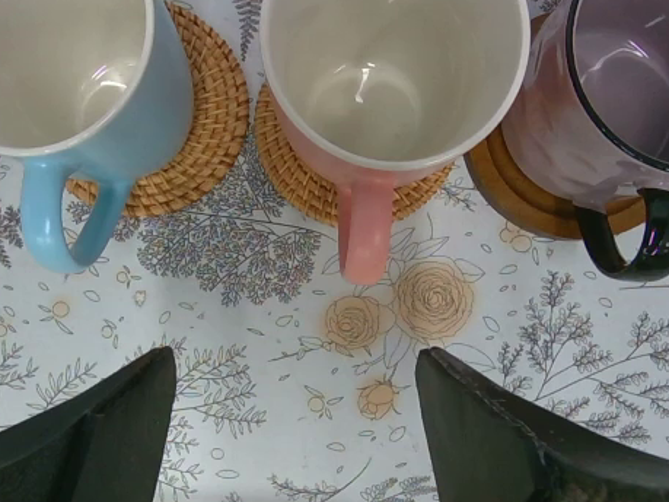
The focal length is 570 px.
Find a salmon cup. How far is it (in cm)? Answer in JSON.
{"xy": [388, 53], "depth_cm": 25.5}
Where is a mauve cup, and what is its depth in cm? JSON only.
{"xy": [665, 57], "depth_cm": 25.2}
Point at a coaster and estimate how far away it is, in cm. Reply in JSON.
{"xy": [282, 159], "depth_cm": 27.6}
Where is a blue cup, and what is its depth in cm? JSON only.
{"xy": [24, 37], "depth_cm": 22.5}
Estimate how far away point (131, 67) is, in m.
0.274
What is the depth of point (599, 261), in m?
0.228
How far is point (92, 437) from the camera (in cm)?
9.1
